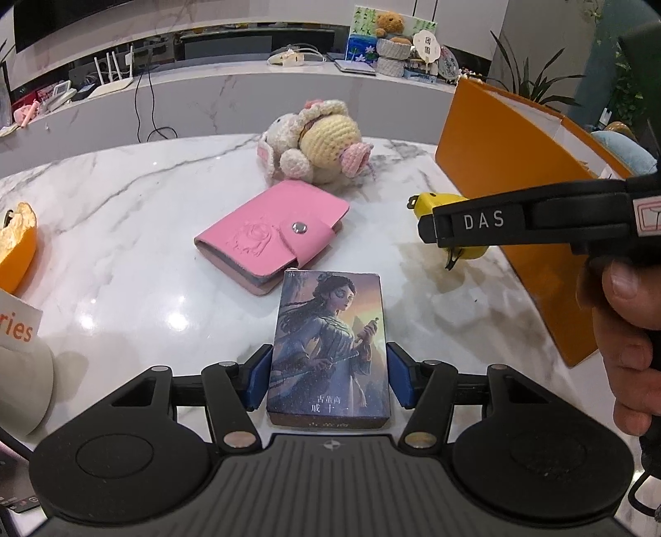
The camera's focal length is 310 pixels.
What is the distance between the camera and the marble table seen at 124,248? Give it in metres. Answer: 0.214 m
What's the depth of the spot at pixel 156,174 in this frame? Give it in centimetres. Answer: 28.3 cm
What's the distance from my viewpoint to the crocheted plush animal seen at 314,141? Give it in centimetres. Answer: 23.6 cm
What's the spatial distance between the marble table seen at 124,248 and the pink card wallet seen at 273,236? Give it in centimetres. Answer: 13.2 cm
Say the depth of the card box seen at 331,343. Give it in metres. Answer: 0.142 m
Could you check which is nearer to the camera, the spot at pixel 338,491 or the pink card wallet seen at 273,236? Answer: the spot at pixel 338,491
